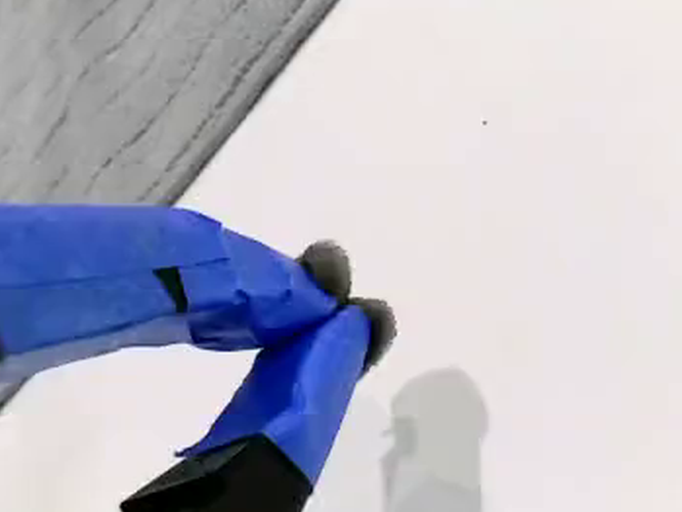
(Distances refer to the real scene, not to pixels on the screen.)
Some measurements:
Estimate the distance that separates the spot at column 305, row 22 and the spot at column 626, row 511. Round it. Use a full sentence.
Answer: Taking depth into account, the spot at column 305, row 22 and the spot at column 626, row 511 are 15 centimeters apart.
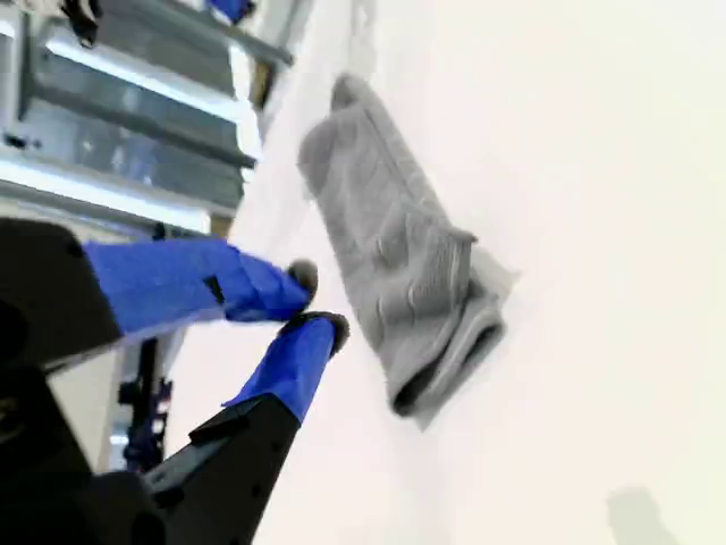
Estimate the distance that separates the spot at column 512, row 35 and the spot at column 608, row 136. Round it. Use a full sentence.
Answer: Taking depth into account, the spot at column 512, row 35 and the spot at column 608, row 136 are 11 centimeters apart.
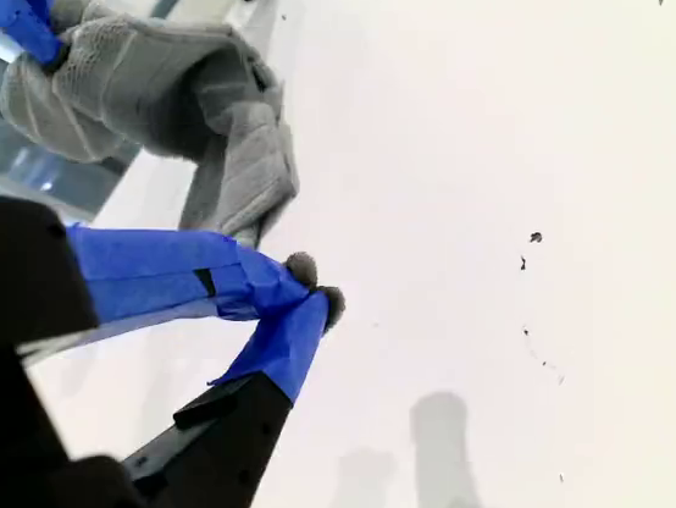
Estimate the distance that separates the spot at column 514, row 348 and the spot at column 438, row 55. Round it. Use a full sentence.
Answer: Taking depth into account, the spot at column 514, row 348 and the spot at column 438, row 55 are 16 centimeters apart.
